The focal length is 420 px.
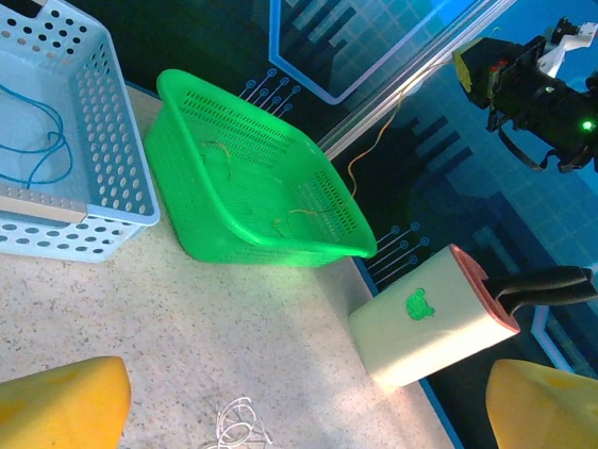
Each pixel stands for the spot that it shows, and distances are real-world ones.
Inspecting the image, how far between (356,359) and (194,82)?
0.45 metres

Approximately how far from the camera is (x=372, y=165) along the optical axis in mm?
913

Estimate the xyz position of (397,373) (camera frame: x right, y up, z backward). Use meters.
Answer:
(0.145, -0.220, -0.606)

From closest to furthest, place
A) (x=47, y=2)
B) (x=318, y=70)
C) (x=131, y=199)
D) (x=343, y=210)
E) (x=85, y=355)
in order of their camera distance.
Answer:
1. (x=85, y=355)
2. (x=131, y=199)
3. (x=47, y=2)
4. (x=343, y=210)
5. (x=318, y=70)

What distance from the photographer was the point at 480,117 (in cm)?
79.2

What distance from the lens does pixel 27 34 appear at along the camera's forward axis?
0.44m

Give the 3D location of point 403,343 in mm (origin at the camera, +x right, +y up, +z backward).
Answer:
(150, -170, -589)

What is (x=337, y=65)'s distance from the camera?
79.3 centimetres

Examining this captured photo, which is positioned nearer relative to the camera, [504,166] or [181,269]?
[181,269]

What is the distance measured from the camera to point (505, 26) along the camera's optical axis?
783 millimetres

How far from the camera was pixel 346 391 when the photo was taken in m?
0.54

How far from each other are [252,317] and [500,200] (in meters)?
0.52

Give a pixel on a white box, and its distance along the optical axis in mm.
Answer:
[429, 315], 574 mm

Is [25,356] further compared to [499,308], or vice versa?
[499,308]

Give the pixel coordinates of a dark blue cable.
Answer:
(14, 134)

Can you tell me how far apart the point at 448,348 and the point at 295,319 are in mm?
216

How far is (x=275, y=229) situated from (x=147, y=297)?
0.28 metres

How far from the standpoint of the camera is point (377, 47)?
2.608ft

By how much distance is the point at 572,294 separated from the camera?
0.53 meters
